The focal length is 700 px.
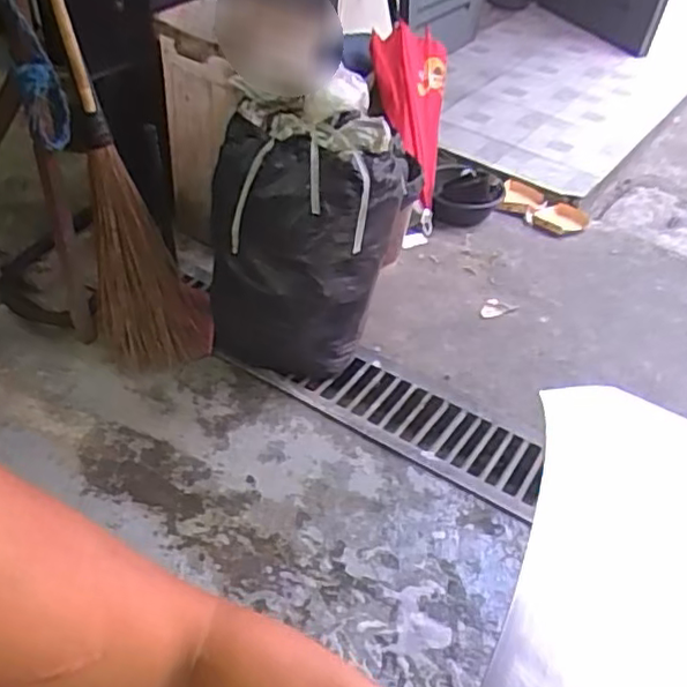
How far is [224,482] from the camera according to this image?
1.666 meters

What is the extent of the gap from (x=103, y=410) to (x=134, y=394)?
93 mm

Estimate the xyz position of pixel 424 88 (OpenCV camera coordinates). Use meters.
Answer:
(0.277, -0.883, 2.618)

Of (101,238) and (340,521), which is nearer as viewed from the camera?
(340,521)

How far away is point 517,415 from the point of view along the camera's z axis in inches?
76.42

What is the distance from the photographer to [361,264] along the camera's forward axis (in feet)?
6.007

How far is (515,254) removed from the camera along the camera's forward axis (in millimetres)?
2501

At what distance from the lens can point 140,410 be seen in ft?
5.903

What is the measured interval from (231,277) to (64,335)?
0.533 metres

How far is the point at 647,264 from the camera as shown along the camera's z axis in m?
2.631

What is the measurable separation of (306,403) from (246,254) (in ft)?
1.388

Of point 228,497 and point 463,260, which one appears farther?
point 463,260

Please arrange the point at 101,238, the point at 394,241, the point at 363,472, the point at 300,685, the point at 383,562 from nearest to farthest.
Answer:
the point at 300,685, the point at 383,562, the point at 363,472, the point at 101,238, the point at 394,241

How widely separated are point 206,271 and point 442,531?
1134mm

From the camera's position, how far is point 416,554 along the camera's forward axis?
1.561 m

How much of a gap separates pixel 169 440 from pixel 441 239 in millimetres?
1298

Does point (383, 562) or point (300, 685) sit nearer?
point (300, 685)

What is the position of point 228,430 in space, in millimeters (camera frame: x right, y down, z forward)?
(-301, 229, 1780)

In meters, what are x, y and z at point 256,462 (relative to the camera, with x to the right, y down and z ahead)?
(-0.220, 0.304, 1.725)

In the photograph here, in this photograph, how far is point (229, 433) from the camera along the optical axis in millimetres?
1778

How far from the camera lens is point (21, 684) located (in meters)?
0.234

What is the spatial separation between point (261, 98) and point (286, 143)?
0.499 feet

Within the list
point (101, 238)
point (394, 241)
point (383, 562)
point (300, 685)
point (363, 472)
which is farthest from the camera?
point (394, 241)
